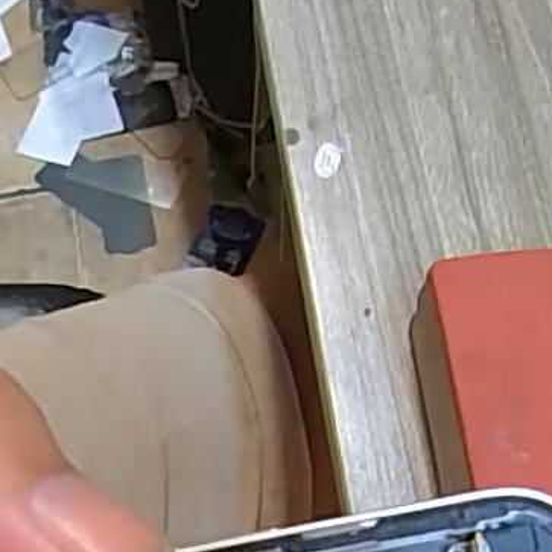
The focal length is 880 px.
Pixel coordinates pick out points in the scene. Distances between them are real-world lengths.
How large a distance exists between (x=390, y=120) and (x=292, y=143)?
0.100 feet

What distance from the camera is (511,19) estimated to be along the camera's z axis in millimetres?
282

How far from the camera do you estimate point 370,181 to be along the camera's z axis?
0.257 metres

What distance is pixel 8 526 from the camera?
0.354 feet

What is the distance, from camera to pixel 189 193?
111.1 cm

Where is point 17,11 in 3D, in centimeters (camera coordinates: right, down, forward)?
(-35.4, -36.3, 121.0)

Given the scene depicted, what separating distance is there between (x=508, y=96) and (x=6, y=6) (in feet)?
3.567

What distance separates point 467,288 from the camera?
20.3cm

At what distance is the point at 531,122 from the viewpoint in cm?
26.6

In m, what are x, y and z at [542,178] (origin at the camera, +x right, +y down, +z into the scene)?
(0.079, -0.029, 0.259)

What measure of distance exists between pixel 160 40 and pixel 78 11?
0.449 feet

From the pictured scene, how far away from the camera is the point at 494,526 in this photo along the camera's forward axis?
0.376 ft

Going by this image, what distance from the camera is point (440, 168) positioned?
26.0 cm

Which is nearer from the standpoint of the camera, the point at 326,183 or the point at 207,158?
the point at 326,183

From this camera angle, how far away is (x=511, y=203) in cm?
25.5

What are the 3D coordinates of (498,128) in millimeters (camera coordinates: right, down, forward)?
(67, -45, 265)

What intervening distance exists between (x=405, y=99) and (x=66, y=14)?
3.344 feet

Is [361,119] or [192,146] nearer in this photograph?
[361,119]

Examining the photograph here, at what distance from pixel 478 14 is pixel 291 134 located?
76 millimetres

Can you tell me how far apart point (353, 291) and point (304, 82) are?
2.81 inches
